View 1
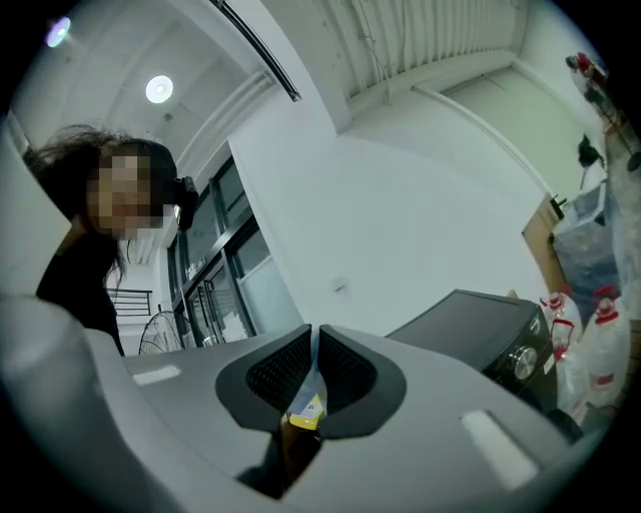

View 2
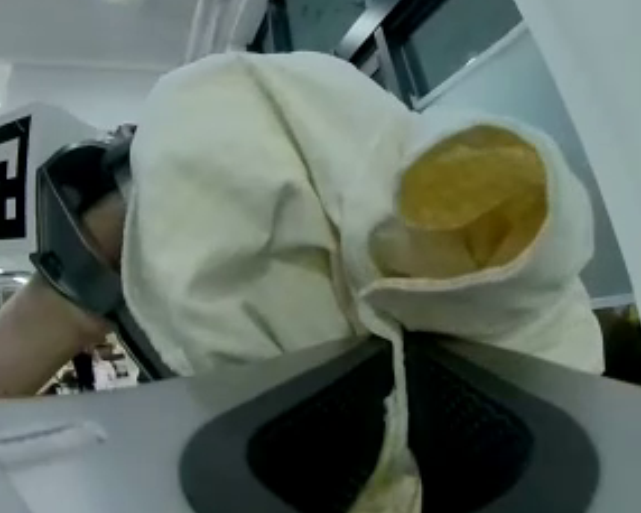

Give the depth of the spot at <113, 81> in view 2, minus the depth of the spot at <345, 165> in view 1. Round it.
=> 114 inches
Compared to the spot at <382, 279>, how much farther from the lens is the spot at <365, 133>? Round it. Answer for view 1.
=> 8 inches
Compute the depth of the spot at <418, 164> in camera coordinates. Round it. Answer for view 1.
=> 37 inches
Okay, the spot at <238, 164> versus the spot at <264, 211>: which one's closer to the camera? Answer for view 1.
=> The spot at <264, 211>
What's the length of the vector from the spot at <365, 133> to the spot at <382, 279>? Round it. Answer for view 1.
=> 50 inches
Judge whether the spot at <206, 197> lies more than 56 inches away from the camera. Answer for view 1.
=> Yes
